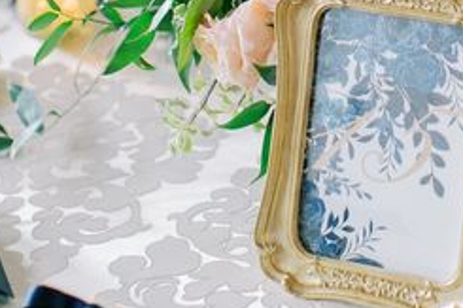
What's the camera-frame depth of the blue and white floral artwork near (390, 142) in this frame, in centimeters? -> The blue and white floral artwork near (390, 142) sits about 130.1 centimeters away.
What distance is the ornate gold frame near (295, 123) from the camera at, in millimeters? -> Estimated at 1313 millimeters.
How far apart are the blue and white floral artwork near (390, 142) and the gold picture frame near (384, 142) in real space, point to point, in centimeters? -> The distance is about 0.3 centimeters.
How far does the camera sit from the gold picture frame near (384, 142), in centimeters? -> Somewhere near 130.1 centimeters.
